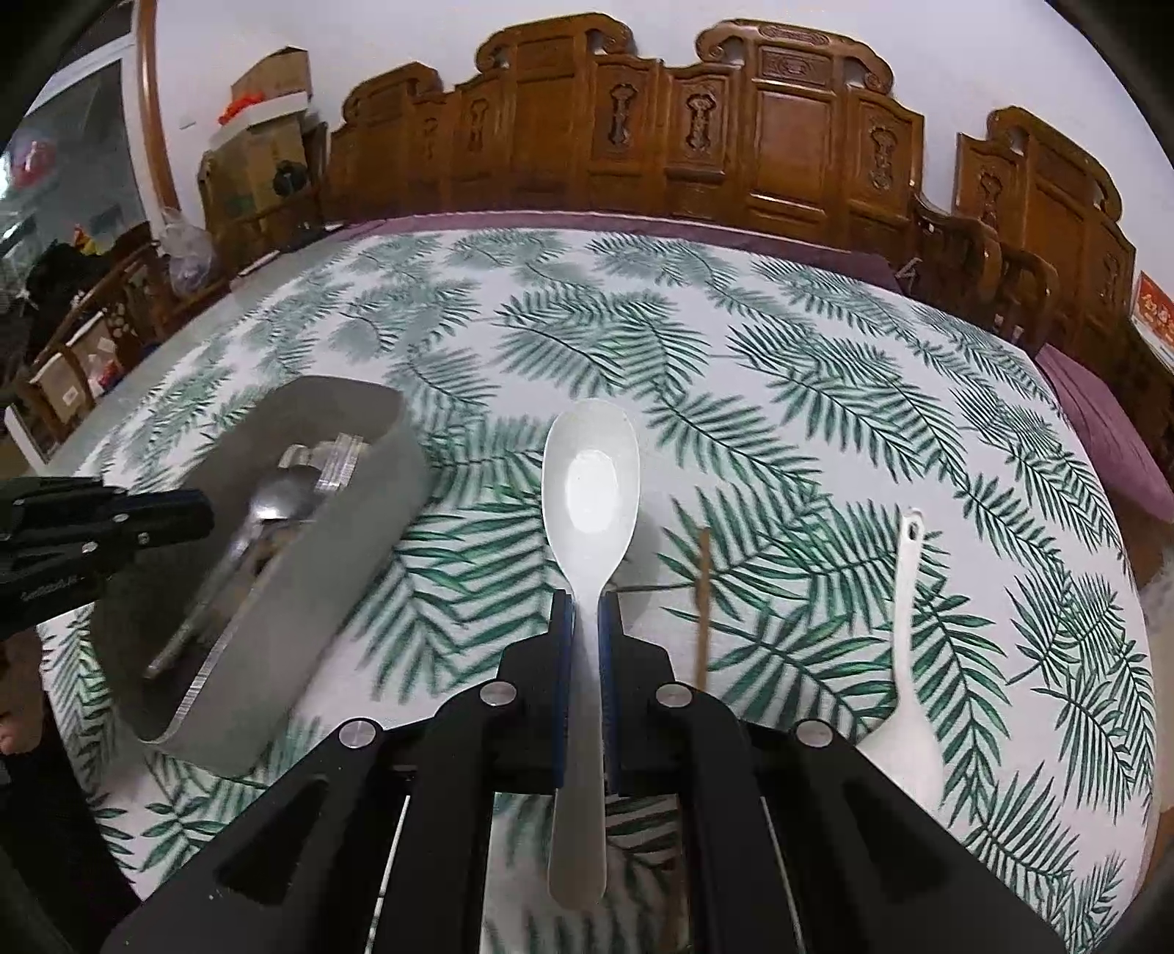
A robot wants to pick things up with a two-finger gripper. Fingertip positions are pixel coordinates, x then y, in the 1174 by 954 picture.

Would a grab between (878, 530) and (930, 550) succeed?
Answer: Yes

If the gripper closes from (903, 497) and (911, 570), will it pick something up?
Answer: No

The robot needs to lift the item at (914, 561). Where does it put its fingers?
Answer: [[875, 536], [933, 557]]

